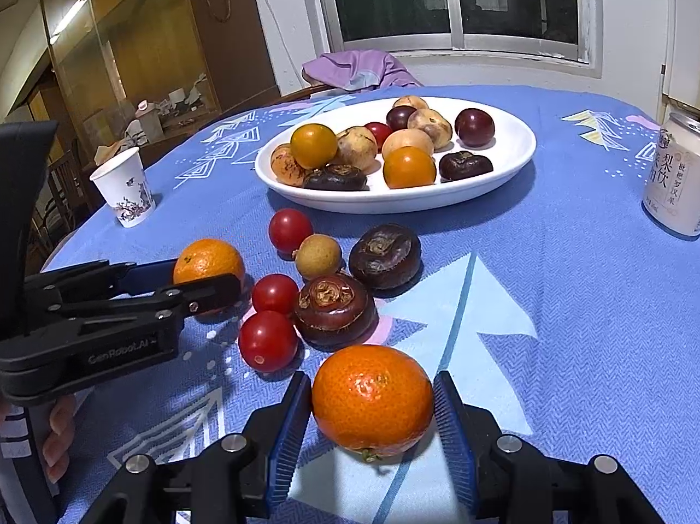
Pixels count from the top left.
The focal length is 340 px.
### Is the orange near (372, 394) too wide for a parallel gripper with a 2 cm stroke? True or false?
True.

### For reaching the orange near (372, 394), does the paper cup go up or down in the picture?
Down.

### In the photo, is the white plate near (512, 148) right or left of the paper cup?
Right.

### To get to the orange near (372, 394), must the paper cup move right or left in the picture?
Right.

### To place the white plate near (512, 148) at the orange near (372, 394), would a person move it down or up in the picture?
Down.

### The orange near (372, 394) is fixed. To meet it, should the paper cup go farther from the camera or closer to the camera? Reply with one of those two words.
Closer.

